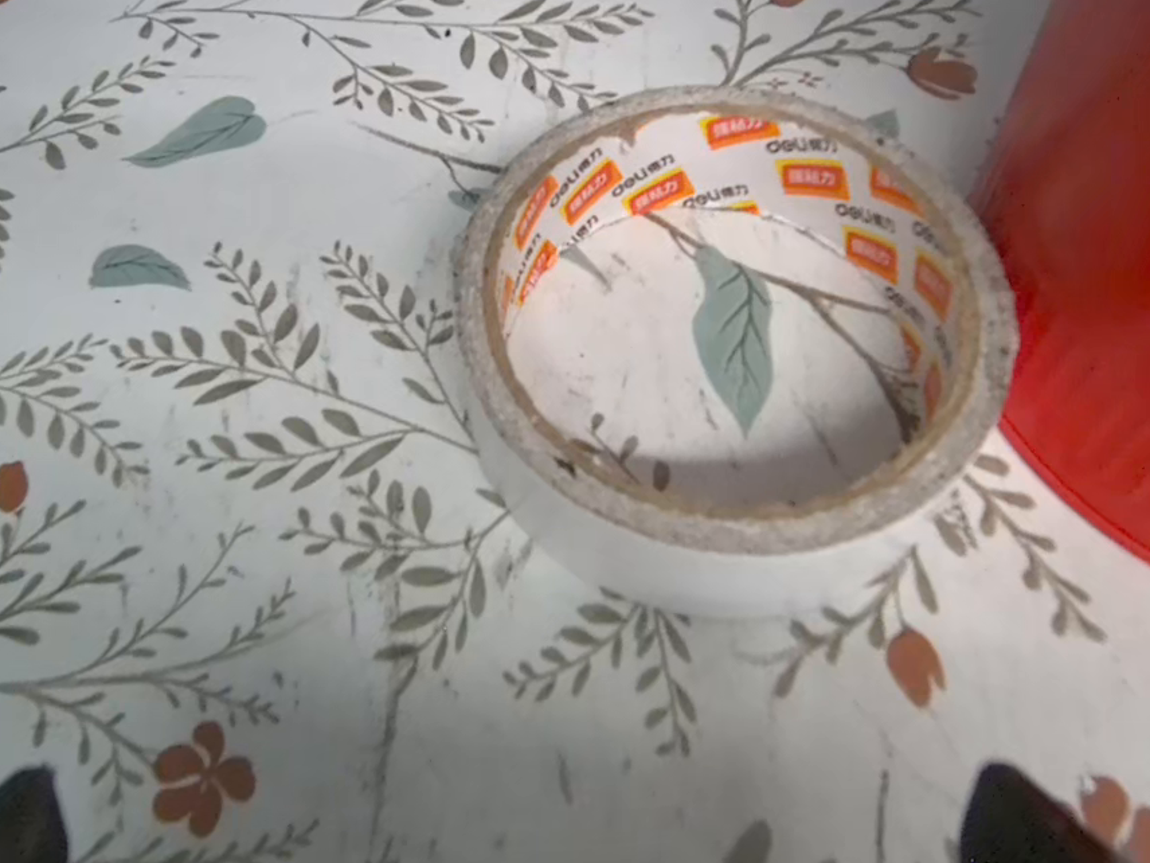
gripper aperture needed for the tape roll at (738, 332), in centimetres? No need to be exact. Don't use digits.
nine centimetres
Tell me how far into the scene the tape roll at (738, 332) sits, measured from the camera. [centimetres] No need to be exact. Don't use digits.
seventeen centimetres
